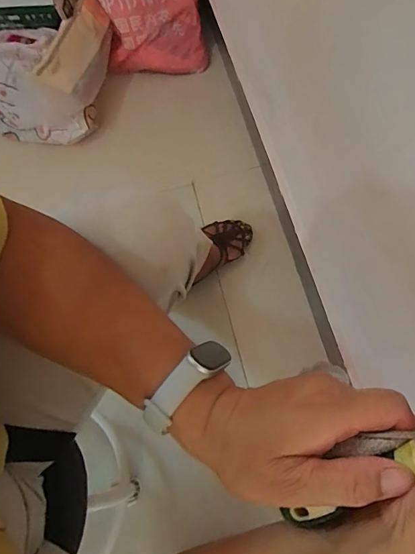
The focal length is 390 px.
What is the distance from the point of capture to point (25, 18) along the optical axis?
2.740ft

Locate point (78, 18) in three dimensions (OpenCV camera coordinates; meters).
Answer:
(-0.253, -0.529, 0.812)

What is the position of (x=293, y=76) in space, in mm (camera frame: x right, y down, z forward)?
(161, -368, 673)

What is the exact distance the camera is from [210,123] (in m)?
0.904

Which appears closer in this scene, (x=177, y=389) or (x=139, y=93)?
(x=177, y=389)

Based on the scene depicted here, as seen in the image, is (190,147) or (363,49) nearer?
(363,49)

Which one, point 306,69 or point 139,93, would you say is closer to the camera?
point 306,69

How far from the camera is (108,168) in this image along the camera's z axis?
887 millimetres

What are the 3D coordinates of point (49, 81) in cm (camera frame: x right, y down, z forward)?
(-29.3, -38.2, 79.1)

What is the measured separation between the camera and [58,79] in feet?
2.626

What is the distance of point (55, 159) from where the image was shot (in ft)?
2.972

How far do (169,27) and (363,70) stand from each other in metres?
0.490

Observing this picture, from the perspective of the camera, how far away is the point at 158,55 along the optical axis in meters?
0.903

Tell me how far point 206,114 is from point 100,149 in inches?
10.01

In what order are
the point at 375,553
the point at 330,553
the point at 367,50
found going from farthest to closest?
the point at 367,50, the point at 330,553, the point at 375,553

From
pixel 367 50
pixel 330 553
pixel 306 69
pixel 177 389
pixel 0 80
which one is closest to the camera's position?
pixel 330 553

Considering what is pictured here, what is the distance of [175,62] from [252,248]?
501 mm

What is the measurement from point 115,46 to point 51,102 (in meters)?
0.200

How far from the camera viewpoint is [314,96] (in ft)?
2.206

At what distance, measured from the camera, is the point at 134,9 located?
2.731 ft

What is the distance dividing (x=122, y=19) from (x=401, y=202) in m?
0.796

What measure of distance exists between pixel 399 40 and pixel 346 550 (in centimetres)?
66.8

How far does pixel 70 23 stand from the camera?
0.815m
